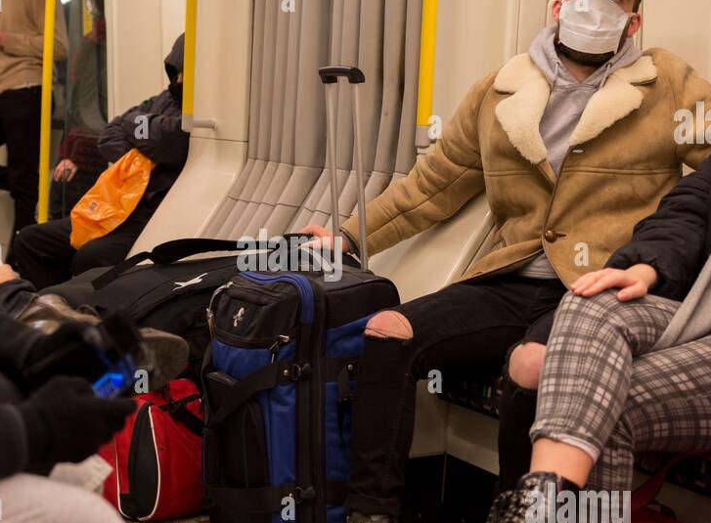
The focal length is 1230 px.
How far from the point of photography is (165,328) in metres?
3.52

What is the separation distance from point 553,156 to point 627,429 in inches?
41.9

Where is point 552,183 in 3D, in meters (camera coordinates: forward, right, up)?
(3.27, 0.51, 0.20)

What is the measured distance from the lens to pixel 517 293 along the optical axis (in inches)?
127

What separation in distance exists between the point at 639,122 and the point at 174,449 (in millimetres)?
1570

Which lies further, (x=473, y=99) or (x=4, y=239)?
(x=4, y=239)

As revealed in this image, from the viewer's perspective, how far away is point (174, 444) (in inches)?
139

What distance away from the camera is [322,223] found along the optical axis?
4389 millimetres

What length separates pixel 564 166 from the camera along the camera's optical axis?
10.6 feet

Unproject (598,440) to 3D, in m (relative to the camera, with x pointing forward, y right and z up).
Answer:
(2.32, 0.45, -0.33)

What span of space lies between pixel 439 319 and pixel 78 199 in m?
3.43

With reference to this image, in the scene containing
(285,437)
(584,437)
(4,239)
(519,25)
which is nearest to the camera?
(584,437)

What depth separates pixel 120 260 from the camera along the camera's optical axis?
5164mm

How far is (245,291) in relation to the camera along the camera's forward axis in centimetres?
323

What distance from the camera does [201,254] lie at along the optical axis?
163 inches

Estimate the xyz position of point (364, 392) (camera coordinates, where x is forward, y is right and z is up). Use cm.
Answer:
(301, 2, -32)

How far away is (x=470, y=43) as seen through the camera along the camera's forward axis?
387 centimetres

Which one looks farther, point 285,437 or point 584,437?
point 285,437

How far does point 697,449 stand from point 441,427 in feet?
3.53

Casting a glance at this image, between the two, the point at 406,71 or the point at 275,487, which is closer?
the point at 275,487

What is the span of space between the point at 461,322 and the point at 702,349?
729mm

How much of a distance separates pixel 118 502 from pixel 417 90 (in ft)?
5.41

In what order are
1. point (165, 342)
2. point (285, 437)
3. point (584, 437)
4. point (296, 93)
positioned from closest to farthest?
1. point (165, 342)
2. point (584, 437)
3. point (285, 437)
4. point (296, 93)
